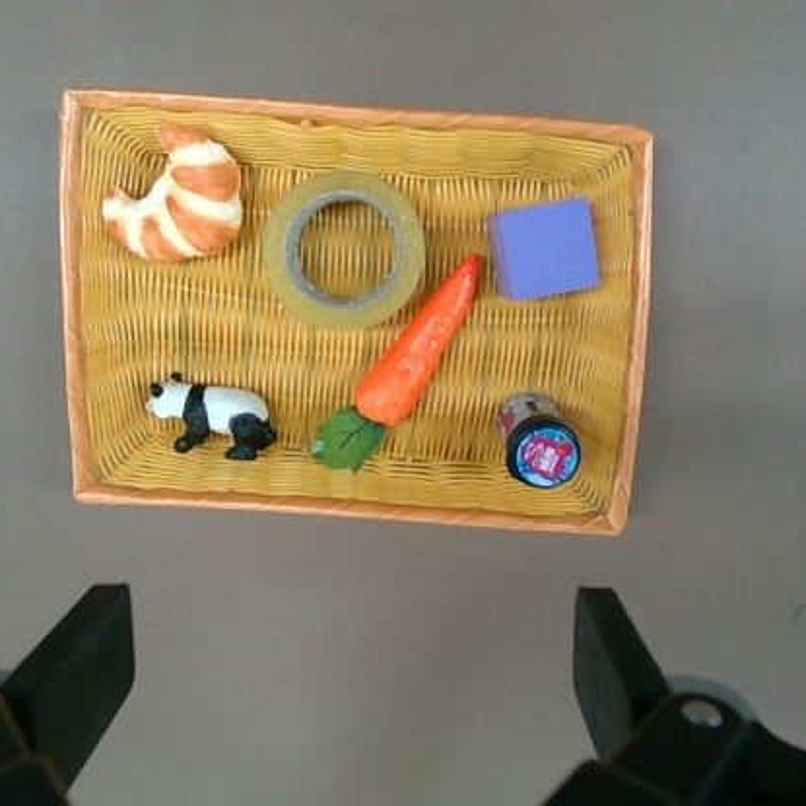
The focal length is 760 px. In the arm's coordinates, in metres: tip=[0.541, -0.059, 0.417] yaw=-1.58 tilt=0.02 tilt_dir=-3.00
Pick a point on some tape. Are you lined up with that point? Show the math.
Tape: pixel (288, 253)
Going straight down, the gripper lands at: (385, 376)
Gap right in the image ≈ -0.067 m
Gap up in the image ≈ 0.089 m
Image right, in the arm's axes = (cos(yaw), sin(yaw)) = (cos(-1.58), sin(-1.58)) = (-0.009, -1.000)
Image up, in the arm's axes = (-sin(yaw), cos(yaw)) = (1.000, -0.009)
Move = gap right * image right + gap up * image up = -0.067 * (-0.009, -1.000) + 0.089 * (1.000, -0.009) = (0.090, 0.066) m
Goal = tip + move = (0.541, -0.059) + (0.090, 0.066) = (0.631, 0.007) m
Length of the move = sqrt(0.090^2 + 0.066^2) = 0.112 m
Lined up (within 0.02 m)? 0.112 >= 0.02, so no
